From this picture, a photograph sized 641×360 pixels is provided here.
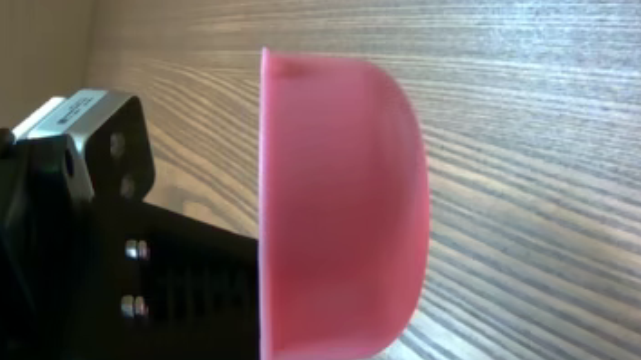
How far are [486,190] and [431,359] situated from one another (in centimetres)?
9.1

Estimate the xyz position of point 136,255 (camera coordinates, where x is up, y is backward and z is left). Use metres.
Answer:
(-0.020, -0.146, 0.047)

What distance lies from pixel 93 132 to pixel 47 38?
24.66 inches

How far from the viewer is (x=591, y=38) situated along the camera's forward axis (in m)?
0.254

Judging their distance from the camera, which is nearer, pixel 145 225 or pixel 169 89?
pixel 145 225

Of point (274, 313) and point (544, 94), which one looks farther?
point (544, 94)

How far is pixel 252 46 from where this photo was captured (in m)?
0.452

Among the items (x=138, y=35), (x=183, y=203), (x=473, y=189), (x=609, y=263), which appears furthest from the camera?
(x=138, y=35)

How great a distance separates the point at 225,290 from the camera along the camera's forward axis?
15.3 cm

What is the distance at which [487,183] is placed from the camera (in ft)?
0.942

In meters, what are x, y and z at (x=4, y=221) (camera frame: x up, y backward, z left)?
(-0.009, -0.118, 0.067)

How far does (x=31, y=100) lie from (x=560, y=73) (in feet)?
2.196

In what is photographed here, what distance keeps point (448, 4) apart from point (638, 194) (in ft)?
0.438

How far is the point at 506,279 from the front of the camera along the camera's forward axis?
276mm

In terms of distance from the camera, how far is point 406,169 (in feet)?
0.397

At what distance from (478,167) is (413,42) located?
0.081 m

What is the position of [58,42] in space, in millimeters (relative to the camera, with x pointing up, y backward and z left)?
(177, -733, 337)

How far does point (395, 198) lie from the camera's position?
119 millimetres

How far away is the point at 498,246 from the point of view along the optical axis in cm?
28.0

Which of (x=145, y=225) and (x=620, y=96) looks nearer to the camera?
(x=145, y=225)

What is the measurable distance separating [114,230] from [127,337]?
36 mm

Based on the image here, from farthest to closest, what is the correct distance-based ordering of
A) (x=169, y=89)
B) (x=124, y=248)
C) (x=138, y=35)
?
(x=138, y=35) → (x=169, y=89) → (x=124, y=248)

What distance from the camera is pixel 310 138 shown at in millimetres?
115
